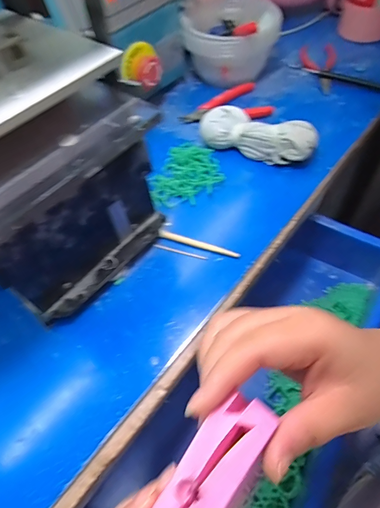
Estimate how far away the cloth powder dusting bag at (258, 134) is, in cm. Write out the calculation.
Edges: (199, 122), (316, 147)
True size ≈ 14.6 cm
Size in the image = √((316 − 199)² + (147 − 122)²) = 120 px
Focal length ≈ 320 px
Depth = focal length × true size / size in the image = 320 × 14.6 / 120 = 38.9 cm
